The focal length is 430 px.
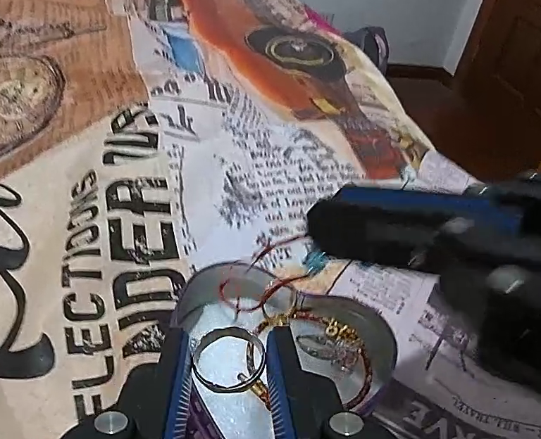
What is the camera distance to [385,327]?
191 mm

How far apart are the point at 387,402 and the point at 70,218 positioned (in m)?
0.212

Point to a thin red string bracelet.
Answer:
[279, 282]

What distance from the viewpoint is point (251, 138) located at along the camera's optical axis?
33.3 centimetres

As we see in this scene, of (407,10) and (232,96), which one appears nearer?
(232,96)

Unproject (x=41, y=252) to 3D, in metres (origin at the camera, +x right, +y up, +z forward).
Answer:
(-0.139, -0.020, 0.237)

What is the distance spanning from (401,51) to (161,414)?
7.111 ft

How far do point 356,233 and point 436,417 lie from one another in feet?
0.428

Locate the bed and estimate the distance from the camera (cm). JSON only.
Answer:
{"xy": [61, 230], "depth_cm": 24.6}

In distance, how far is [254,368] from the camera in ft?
0.568

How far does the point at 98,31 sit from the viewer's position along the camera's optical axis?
0.490 metres

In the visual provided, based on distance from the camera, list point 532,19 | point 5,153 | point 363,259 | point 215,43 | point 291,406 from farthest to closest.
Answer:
1. point 532,19
2. point 215,43
3. point 5,153
4. point 363,259
5. point 291,406

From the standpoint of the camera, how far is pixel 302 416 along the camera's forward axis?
0.084m

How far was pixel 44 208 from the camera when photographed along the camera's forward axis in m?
0.267

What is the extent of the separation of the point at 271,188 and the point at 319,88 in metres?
0.357

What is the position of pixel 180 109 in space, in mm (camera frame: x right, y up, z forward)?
(-81, 102, 383)

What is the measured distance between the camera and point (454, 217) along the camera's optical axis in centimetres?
9.8

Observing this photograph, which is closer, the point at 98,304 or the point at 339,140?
the point at 98,304

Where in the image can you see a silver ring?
(230,360)

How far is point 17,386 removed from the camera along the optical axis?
0.168 metres

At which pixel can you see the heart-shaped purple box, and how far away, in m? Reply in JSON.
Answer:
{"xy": [361, 342], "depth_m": 0.193}
